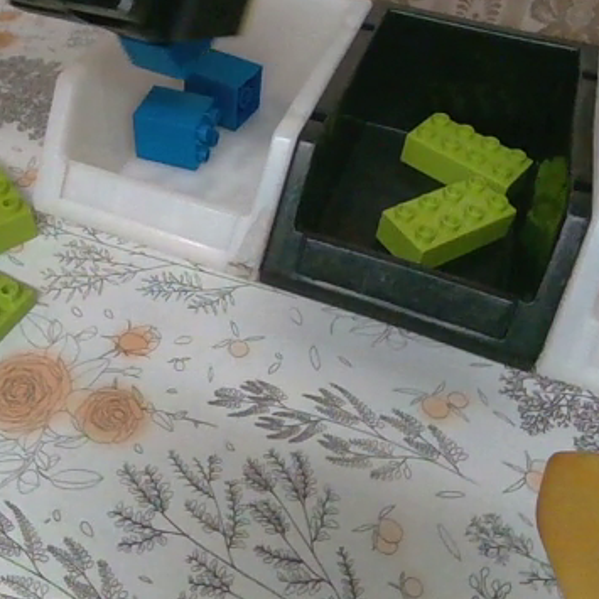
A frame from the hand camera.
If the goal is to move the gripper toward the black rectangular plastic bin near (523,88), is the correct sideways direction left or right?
Right
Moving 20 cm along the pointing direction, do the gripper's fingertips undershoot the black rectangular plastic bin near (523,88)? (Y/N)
Y
